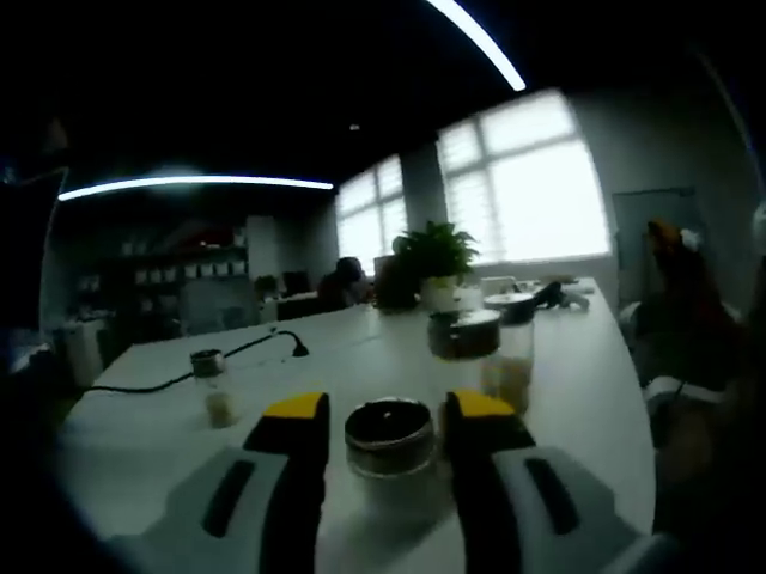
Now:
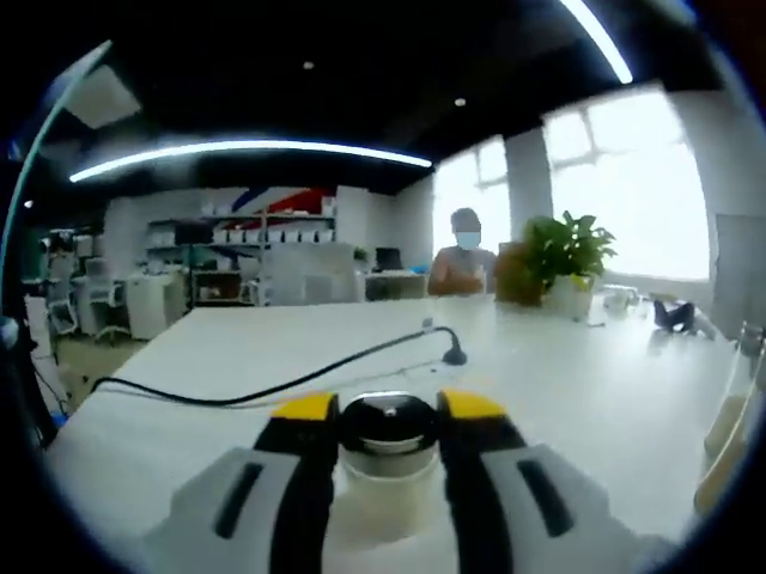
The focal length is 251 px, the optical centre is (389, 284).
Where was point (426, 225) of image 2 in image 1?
[331, 246]
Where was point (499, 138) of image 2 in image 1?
[396, 156]
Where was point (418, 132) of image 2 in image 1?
[318, 157]
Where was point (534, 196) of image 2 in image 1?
[430, 207]
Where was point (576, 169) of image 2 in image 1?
[468, 176]
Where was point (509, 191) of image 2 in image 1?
[405, 205]
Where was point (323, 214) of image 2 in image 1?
[235, 245]
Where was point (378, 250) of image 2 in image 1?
[286, 275]
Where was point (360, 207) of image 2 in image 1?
[269, 234]
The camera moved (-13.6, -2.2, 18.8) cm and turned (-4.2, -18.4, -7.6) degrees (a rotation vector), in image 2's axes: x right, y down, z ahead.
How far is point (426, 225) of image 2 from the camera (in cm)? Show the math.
Match in image 1: (331, 246)
Lens distortion: small
Corrected for the turn = (331, 246) rotated by (4.2, 18.4, 7.6) degrees = (419, 226)
Shift in x = 419 - 426 = -7 px, too small to triangulate
Depth ≈ 471.0 cm
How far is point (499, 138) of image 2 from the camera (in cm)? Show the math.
Match in image 1: (396, 156)
Lens distortion: too large to triangulate
Depth ≈ 283.0 cm
